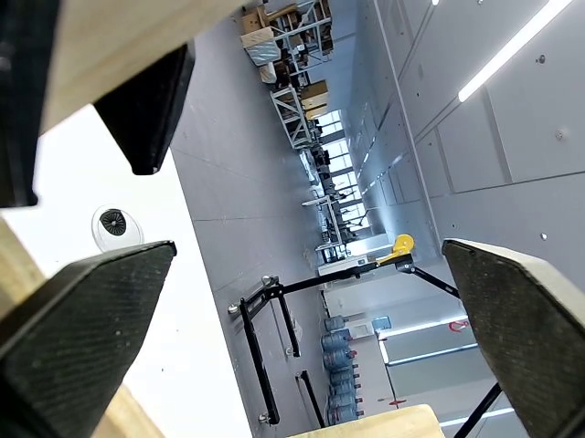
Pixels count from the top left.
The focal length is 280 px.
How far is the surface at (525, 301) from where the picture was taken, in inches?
Somewhere near 2.4 inches.
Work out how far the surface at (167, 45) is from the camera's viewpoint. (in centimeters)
I'd say 6.8 centimeters.
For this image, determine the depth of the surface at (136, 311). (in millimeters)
Close to 75 millimeters.
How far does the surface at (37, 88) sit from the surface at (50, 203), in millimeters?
About 201 millimeters, straight-line.
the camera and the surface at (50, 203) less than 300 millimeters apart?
yes
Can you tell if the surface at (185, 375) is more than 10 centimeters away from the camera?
yes
